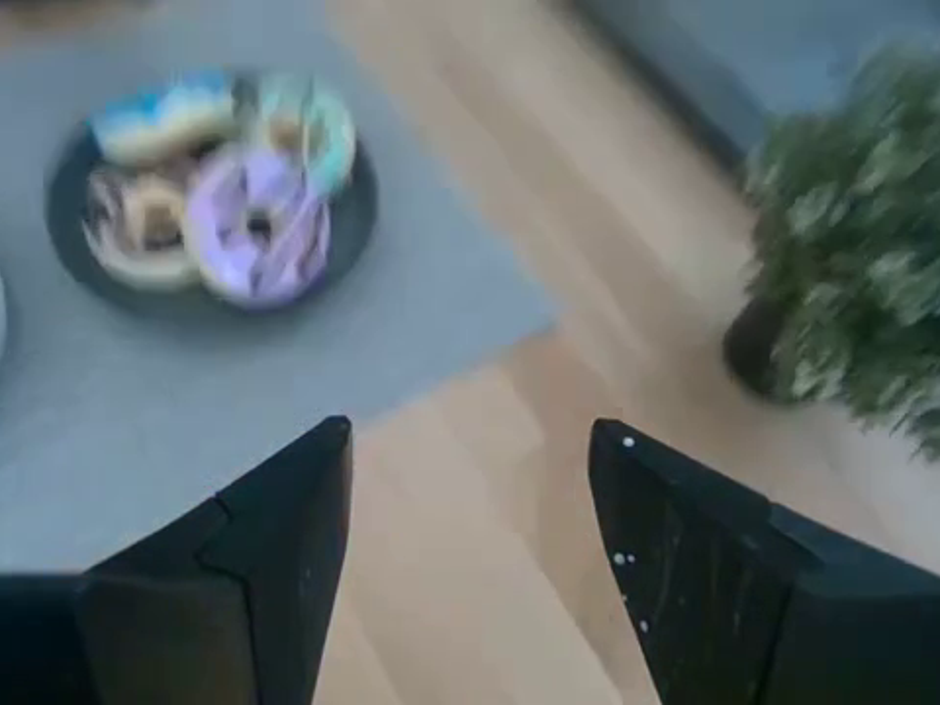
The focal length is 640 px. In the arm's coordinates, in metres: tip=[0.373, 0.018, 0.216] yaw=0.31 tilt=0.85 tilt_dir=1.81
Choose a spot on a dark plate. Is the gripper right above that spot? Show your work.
Dark plate: at (343, 251)
Where the gripper would land: (402, 603)
Offset right in the image ~ -0.040 m
Offset up in the image ~ 0.202 m
Image right, in the arm's axes = (cos(yaw), sin(yaw)) = (cos(0.31), sin(0.31)) = (0.952, 0.305)
Image up, in the arm's axes = (-sin(yaw), cos(yaw)) = (-0.305, 0.952)
Move = offset right * image right + offset up * image up = -0.040 * (0.952, 0.305) + 0.202 * (-0.305, 0.952) = (-0.100, 0.180) m
New position = tip + move = (0.373, 0.018) + (-0.100, 0.180) = (0.273, 0.198) m
Distance to move = sqrt((-0.100)**2 + 0.180**2) = 0.206 m
Lined up (within 0.02 m)? 0.206 >= 0.02, so no
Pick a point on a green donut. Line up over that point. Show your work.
Green donut: at (306, 126)
Where the gripper would land: (402, 603)
Offset right in the image ~ -0.067 m
Offset up in the image ~ 0.272 m
Image right, in the arm's axes = (cos(yaw), sin(yaw)) = (cos(0.31), sin(0.31)) = (0.952, 0.305)
Image up, in the arm's axes = (-sin(yaw), cos(yaw)) = (-0.305, 0.952)
Move = offset right * image right + offset up * image up = -0.067 * (0.952, 0.305) + 0.272 * (-0.305, 0.952) = (-0.147, 0.239) m
New position = tip + move = (0.373, 0.018) + (-0.147, 0.239) = (0.226, 0.257) m
Distance to move = sqrt((-0.147)**2 + 0.239**2) = 0.281 m
Already lined up (within 0.02 m)? 0.281 >= 0.02, so no
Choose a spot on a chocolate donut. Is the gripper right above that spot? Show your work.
Chocolate donut: at (141, 212)
Where the gripper would land: (402, 603)
Offset right in the image ~ -0.154 m
Offset up in the image ~ 0.201 m
Image right, in the arm's axes = (cos(yaw), sin(yaw)) = (cos(0.31), sin(0.31)) = (0.952, 0.305)
Image up, in the arm's axes = (-sin(yaw), cos(yaw)) = (-0.305, 0.952)
Move = offset right * image right + offset up * image up = -0.154 * (0.952, 0.305) + 0.201 * (-0.305, 0.952) = (-0.208, 0.144) m
New position = tip + move = (0.373, 0.018) + (-0.208, 0.144) = (0.165, 0.162) m
Distance to move = sqrt((-0.208)**2 + 0.144**2) = 0.253 m
Lined up (within 0.02 m)? 0.253 >= 0.02, so no
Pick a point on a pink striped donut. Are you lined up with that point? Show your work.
Pink striped donut: at (259, 226)
Where the gripper would land: (402, 603)
Offset right in the image ~ -0.087 m
Offset up in the image ~ 0.194 m
Image right, in the arm's axes = (cos(yaw), sin(yaw)) = (cos(0.31), sin(0.31)) = (0.952, 0.305)
Image up, in the arm's axes = (-sin(yaw), cos(yaw)) = (-0.305, 0.952)
Move = offset right * image right + offset up * image up = -0.087 * (0.952, 0.305) + 0.194 * (-0.305, 0.952) = (-0.142, 0.158) m
New position = tip + move = (0.373, 0.018) + (-0.142, 0.158) = (0.231, 0.176) m
Distance to move = sqrt((-0.142)**2 + 0.158**2) = 0.212 m
Lined up (within 0.02 m)? 0.212 >= 0.02, so no
